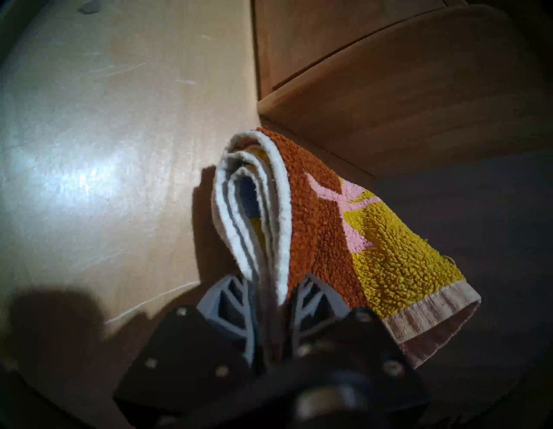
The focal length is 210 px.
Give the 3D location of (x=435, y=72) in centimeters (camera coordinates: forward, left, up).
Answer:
(12.2, -11.4, 9.8)

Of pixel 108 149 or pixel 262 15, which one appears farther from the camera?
pixel 262 15

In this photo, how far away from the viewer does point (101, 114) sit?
0.084 m

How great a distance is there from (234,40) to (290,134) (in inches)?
3.68

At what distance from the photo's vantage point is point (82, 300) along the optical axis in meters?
0.074

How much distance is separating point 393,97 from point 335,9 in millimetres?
79

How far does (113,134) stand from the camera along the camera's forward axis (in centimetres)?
8.8

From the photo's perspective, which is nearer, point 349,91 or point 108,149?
point 108,149

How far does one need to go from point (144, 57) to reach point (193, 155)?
6.2 cm

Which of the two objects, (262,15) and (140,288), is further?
(262,15)

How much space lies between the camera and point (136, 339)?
88mm

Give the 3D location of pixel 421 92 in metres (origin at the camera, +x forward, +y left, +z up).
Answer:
(0.144, -0.117, 0.095)

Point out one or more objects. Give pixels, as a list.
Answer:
- towel [344,224]

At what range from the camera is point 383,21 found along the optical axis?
0.328 feet

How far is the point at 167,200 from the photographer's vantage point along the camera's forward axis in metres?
0.108

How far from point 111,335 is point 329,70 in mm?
191

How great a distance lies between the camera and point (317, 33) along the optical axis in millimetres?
131

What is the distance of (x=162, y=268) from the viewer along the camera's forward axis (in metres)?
0.103
